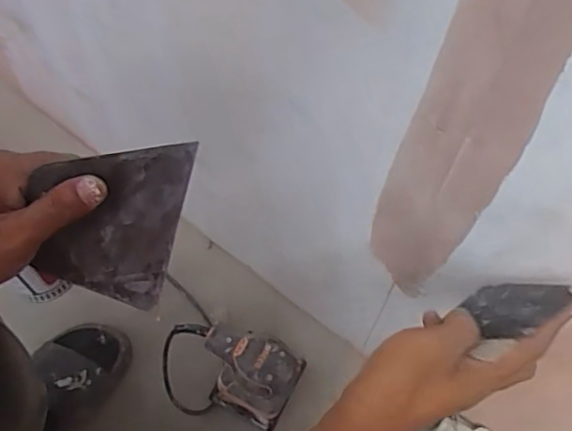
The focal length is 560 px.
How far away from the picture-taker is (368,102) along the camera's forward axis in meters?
0.435

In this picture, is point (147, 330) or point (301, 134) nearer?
point (301, 134)

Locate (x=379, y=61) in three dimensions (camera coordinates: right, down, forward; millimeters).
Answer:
(65, -107, 393)

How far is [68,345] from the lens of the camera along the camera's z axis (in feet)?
2.686

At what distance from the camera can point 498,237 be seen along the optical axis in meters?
0.449

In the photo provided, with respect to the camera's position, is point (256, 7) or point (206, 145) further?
point (206, 145)

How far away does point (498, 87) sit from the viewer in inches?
13.62

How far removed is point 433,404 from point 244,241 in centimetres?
52.2

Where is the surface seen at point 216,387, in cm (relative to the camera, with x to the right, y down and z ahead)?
(-10.0, 24.6, 80.9)

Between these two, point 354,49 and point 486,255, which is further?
point 486,255

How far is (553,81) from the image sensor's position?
1.041 ft

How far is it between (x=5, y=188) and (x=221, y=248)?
60.7 cm

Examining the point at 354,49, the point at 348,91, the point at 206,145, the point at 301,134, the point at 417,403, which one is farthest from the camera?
the point at 206,145

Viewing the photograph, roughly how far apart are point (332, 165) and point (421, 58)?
0.186m

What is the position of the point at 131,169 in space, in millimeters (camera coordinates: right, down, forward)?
(-100, -30, 365)

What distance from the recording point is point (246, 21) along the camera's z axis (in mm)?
462

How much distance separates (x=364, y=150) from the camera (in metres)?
0.484

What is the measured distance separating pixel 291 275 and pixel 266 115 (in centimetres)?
34.0

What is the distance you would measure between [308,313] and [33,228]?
0.588m

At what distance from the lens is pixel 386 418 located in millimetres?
358

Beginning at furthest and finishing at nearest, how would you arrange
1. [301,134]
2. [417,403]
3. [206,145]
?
[206,145]
[301,134]
[417,403]

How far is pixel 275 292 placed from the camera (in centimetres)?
90.8

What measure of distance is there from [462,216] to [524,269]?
6.6cm
